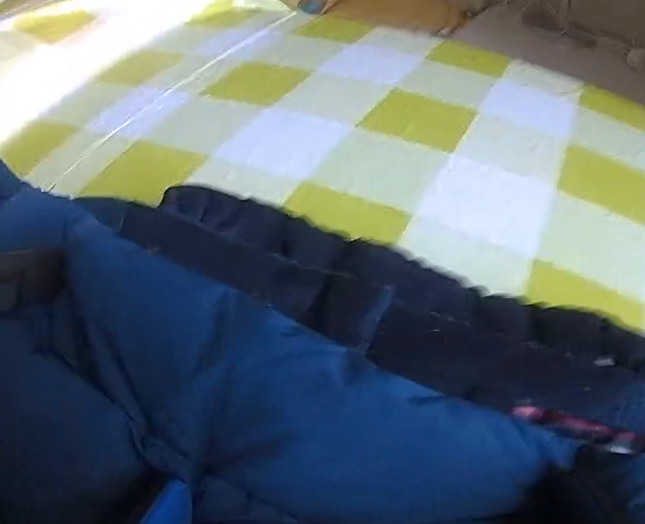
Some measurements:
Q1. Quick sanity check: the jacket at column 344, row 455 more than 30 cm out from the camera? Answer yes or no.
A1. No.

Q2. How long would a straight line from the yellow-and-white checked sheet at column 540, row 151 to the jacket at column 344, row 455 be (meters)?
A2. 0.234 m.

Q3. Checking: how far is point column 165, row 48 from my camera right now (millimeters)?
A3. 397 mm.

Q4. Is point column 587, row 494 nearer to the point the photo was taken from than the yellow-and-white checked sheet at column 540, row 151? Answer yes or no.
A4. Yes.

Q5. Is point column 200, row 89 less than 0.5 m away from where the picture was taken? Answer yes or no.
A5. Yes.

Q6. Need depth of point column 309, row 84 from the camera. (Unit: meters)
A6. 0.331 m.

